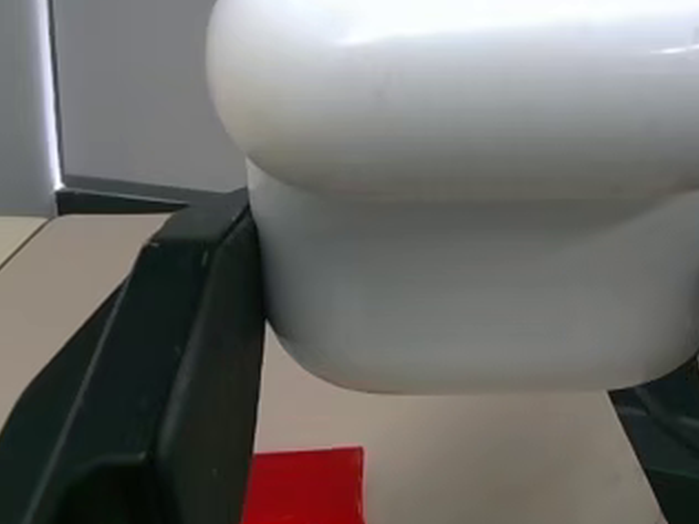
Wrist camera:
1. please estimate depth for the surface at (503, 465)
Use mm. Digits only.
387
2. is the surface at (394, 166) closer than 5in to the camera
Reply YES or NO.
YES
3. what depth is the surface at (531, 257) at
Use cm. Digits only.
8.4
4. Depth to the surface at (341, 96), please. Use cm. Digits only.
6.9
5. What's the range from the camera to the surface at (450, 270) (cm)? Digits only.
8.5
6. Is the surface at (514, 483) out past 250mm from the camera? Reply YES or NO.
YES
